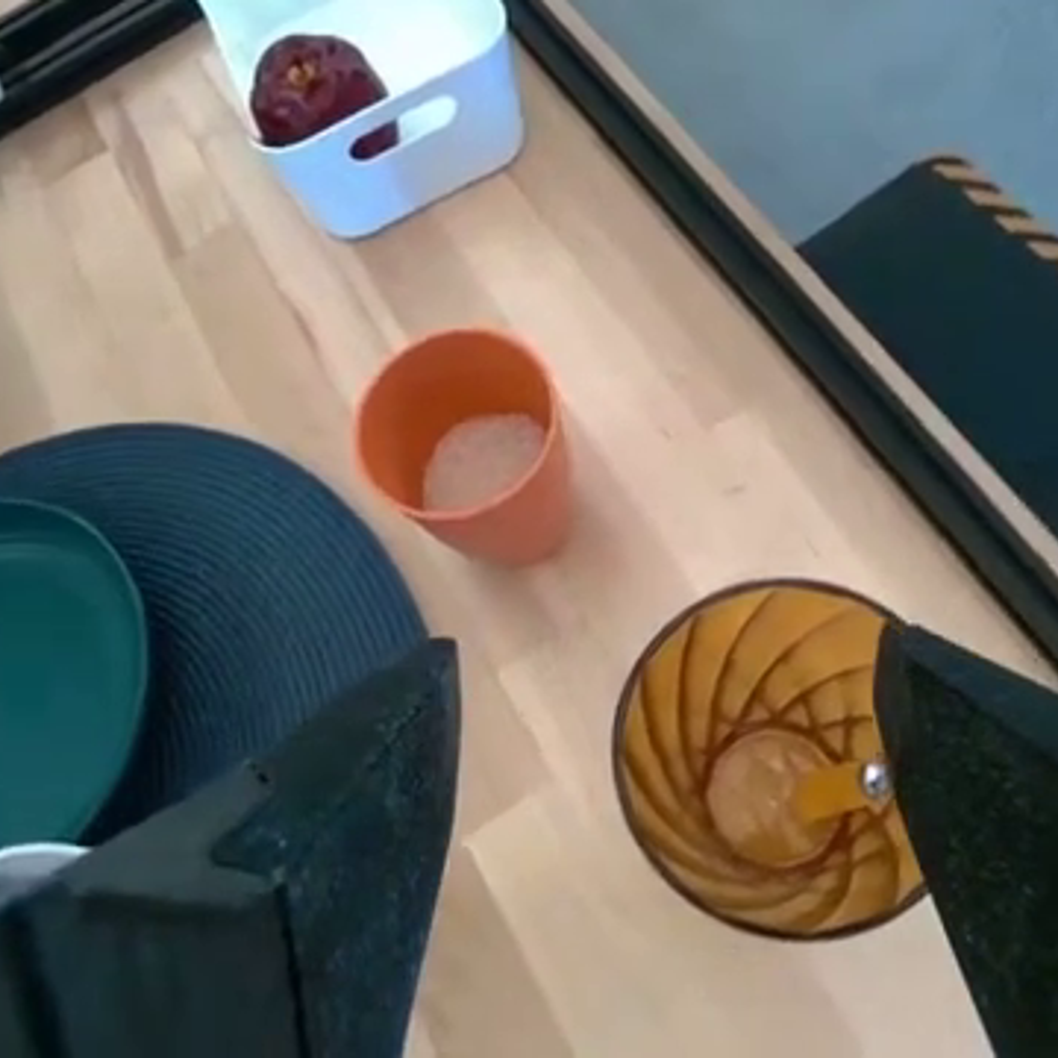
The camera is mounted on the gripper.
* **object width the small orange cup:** 3 in.
